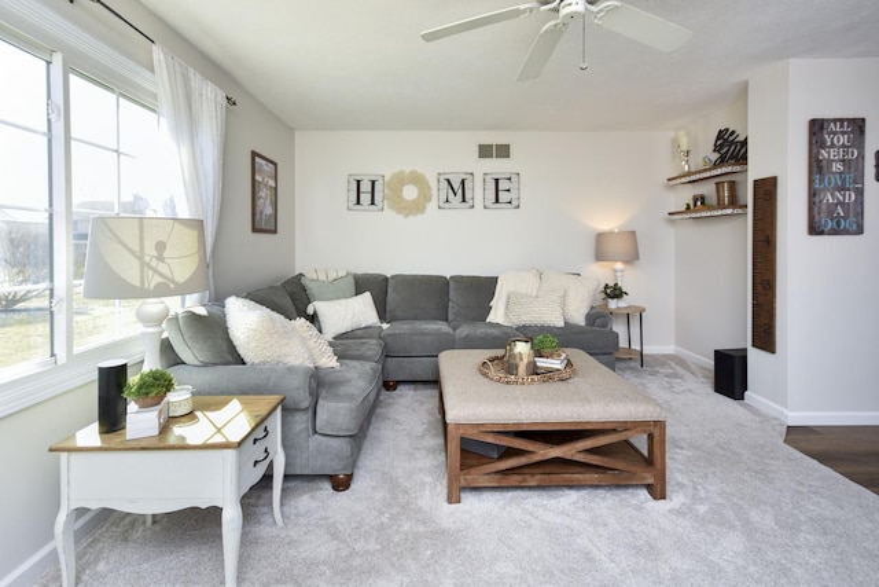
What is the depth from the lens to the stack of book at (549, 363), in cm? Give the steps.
Opposite edges: (535, 365), (568, 361)
Real size parallel to the image plane: about 18.8 cm
Apparent size = sqrt((568 - 535)^2 + (365 - 361)^2) = 33 px
Focal length: about 440 px
Depth = focal length * real size / apparent size = 440 * 18.8 / 33 = 250.7 cm
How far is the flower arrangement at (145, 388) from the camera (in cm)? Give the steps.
Opposite edges: (132, 403), (166, 370)
Real size parallel to the image plane: about 15.9 cm
Apparent size = sqrt((166 - 132)^2 + (403 - 370)^2) = 47 px
Depth = focal length * real size / apparent size = 440 * 15.9 / 47 = 148.9 cm
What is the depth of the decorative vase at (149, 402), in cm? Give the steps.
Opposite edges: (132, 402), (166, 397)
Real size parallel to the image plane: about 11.4 cm
Apparent size = sqrt((166 - 132)^2 + (402 - 397)^2) = 34 px
Depth = focal length * real size / apparent size = 440 * 11.4 / 34 = 147.5 cm
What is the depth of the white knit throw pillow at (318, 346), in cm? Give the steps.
Opposite edges: (303, 318), (329, 368)
Real size parallel to the image plane: about 33.1 cm
Apparent size = sqrt((329 - 303)^2 + (368 - 318)^2) = 56 px
Depth = focal length * real size / apparent size = 440 * 33.1 / 56 = 260.1 cm
